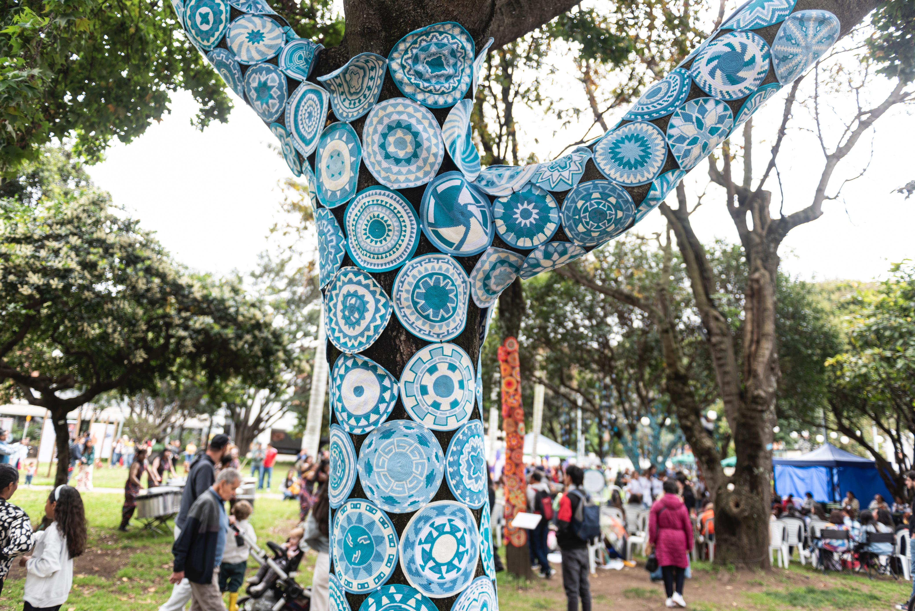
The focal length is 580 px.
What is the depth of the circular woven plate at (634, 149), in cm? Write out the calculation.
Endpoints: (592, 154), (666, 154)
Physical span ≈ 21.8 cm
Apparent span = 666 - 592 = 74 px
Distance = focal length · physical span / apparent span = 580 · 21.8 / 74 = 170.9 cm
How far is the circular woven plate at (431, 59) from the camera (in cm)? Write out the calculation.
Endpoints: (387, 58), (474, 58)
Physical span ≈ 27.6 cm
Apparent span = 474 - 387 = 87 px
Distance = focal length · physical span / apparent span = 580 · 27.6 / 87 = 184.0 cm
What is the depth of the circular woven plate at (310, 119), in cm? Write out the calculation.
Endpoints: (319, 86), (303, 156)
Physical span ≈ 24.1 cm
Apparent span = √((319 - 303)² + (156 - 86)²) = 72 px
Distance = focal length · physical span / apparent span = 580 · 24.1 / 72 = 194.1 cm
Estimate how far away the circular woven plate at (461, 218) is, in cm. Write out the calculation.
Endpoints: (456, 170), (456, 255)
Physical span ≈ 25.3 cm
Apparent span = 255 - 170 = 85 px
Distance = focal length · physical span / apparent span = 580 · 25.3 / 85 = 172.6 cm
